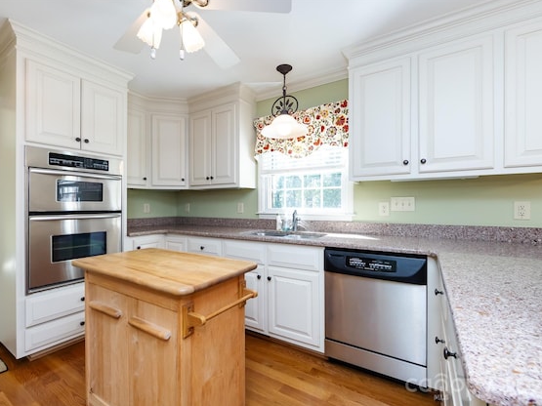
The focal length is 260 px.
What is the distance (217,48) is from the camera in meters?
1.47

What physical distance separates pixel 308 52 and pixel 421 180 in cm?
140

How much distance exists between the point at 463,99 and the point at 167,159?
2.90 meters

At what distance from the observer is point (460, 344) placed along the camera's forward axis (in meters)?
0.54

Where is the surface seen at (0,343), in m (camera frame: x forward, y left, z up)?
(2.16, 2.27, -1.17)

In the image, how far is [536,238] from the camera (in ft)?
5.91

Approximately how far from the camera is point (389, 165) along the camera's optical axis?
203 centimetres

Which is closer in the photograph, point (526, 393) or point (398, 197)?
point (526, 393)

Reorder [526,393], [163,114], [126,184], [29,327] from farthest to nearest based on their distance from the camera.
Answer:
[163,114] > [126,184] > [29,327] > [526,393]

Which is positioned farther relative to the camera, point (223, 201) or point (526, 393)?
point (223, 201)

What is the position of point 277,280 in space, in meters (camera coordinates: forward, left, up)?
(2.20, -0.05, -0.65)

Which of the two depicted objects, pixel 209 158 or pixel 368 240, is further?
pixel 209 158

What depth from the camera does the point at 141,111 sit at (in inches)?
120

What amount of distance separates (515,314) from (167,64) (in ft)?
9.15

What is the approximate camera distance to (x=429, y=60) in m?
1.89

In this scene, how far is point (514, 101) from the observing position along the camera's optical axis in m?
1.65

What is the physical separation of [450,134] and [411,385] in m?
1.69

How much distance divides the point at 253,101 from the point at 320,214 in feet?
4.97

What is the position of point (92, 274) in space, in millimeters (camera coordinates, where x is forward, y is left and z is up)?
(1396, 963, -386)

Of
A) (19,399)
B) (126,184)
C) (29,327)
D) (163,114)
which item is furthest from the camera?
(163,114)

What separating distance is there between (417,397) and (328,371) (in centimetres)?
55

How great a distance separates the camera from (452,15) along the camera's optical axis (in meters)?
1.77

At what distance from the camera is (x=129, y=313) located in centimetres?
123
